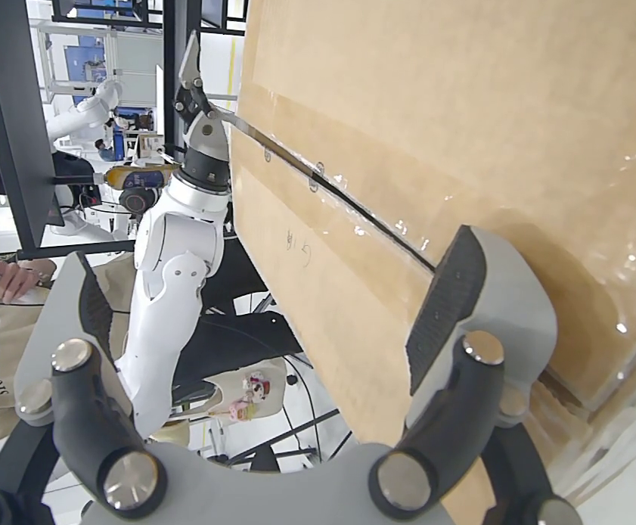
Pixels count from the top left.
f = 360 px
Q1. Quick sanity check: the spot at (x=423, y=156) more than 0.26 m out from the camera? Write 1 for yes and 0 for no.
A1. 0

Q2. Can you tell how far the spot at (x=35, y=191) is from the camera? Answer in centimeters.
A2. 70.2

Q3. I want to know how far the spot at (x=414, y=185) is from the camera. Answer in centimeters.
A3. 13.2

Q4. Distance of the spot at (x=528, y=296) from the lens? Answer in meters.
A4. 0.085

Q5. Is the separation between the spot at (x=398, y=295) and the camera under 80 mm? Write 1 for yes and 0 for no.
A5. 0

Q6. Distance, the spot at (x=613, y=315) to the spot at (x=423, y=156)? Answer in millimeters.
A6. 69

